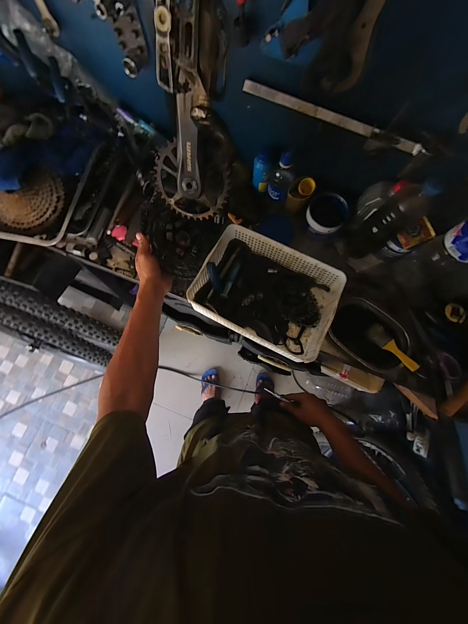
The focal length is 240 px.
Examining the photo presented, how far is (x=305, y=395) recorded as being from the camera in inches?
25.57

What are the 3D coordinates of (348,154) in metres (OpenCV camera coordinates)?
(0.275, -0.379, 0.582)

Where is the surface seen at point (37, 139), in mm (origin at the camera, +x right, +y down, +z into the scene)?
(-514, -453, 635)

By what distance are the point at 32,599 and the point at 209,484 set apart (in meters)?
0.144

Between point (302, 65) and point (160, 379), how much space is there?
4.535ft

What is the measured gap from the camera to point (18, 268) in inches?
34.43

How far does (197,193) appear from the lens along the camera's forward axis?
1.440ft

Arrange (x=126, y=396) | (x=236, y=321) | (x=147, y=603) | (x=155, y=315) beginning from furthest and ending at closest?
1. (x=236, y=321)
2. (x=155, y=315)
3. (x=126, y=396)
4. (x=147, y=603)

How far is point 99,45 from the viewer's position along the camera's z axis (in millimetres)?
541

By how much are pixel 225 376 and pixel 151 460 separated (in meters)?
1.117

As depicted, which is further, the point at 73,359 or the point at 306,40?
the point at 73,359

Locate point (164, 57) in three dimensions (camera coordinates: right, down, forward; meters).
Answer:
(-0.070, -0.258, 0.246)

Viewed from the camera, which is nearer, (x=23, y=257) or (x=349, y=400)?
(x=23, y=257)

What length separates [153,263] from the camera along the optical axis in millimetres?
525

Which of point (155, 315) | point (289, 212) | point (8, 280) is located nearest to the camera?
point (155, 315)

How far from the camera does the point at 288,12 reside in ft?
1.241

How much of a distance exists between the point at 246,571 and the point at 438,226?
2.507ft

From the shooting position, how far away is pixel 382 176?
0.569 metres

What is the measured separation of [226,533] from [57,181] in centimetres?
81.0

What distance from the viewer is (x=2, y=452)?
4.331ft

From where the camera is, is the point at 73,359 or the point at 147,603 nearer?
the point at 147,603

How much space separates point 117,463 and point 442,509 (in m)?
1.072

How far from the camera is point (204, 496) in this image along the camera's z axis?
0.236 m
